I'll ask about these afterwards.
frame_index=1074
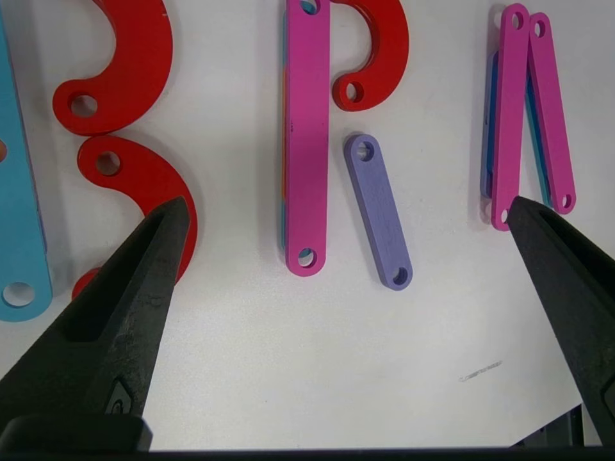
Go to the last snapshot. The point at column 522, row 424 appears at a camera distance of 299 mm.
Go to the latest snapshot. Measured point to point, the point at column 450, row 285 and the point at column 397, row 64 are 133 mm apart.
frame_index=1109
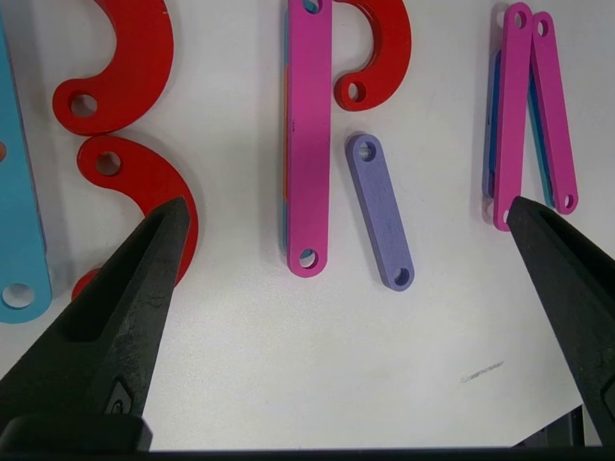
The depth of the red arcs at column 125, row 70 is 154 mm.
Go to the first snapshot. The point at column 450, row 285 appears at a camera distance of 252 mm.
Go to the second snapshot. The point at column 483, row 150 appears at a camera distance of 245 mm.
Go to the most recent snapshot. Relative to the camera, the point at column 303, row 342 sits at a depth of 212 mm.
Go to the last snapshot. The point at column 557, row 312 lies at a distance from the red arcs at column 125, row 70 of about 160 mm.
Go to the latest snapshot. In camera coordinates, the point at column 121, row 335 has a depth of 76 mm.
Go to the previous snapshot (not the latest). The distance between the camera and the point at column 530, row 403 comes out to 301 mm.
